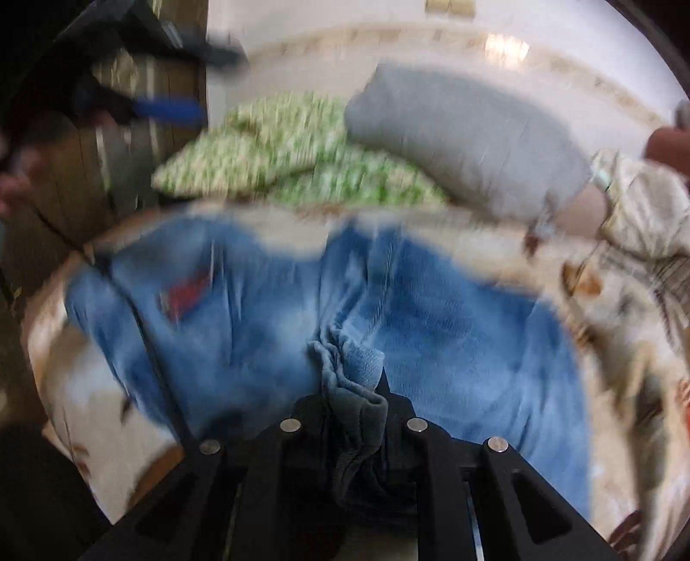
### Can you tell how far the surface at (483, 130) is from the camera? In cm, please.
About 39 cm.

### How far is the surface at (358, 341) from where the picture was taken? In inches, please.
About 5 in.

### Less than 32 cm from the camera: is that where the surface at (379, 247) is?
Yes.

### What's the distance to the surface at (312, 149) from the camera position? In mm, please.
About 445 mm.

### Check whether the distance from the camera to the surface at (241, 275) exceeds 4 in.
Yes.

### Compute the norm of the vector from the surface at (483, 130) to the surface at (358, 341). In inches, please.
About 20 in.

